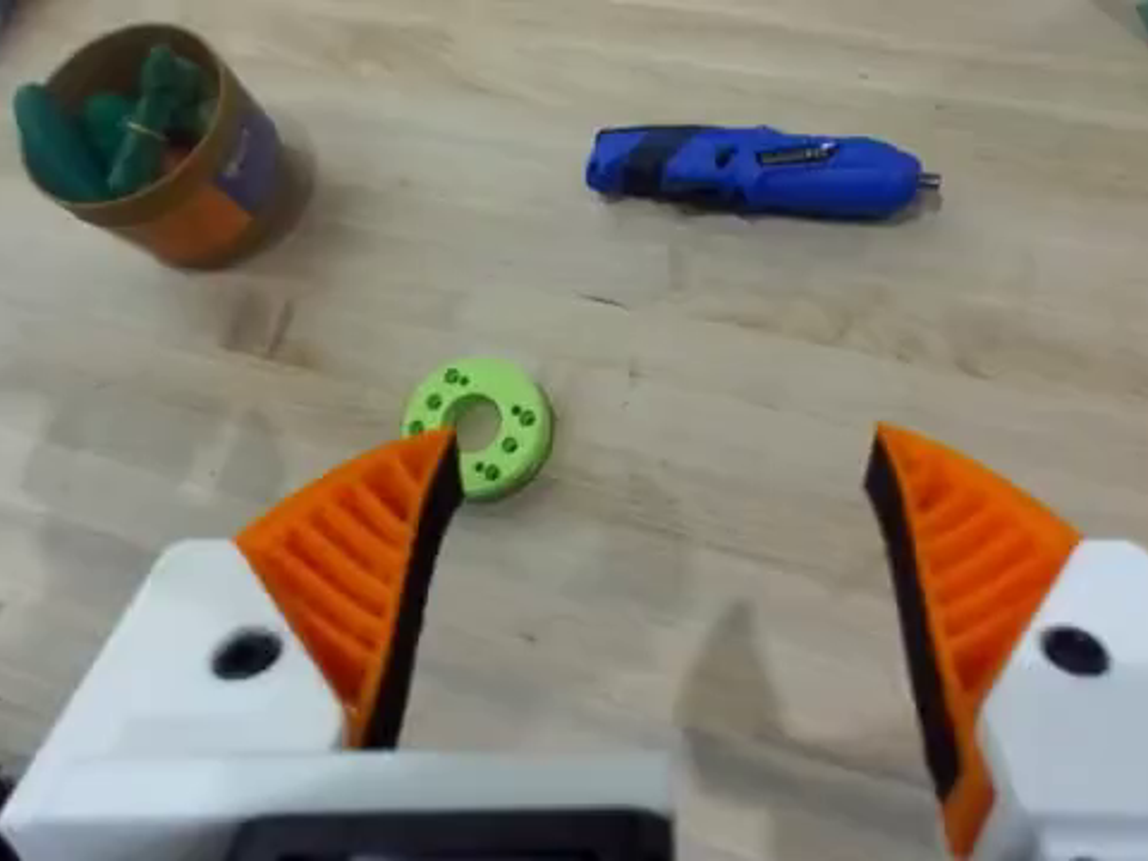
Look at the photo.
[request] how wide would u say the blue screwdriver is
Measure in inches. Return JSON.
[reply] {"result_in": 2.0}
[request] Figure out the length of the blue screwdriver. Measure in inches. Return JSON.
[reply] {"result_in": 8.6}
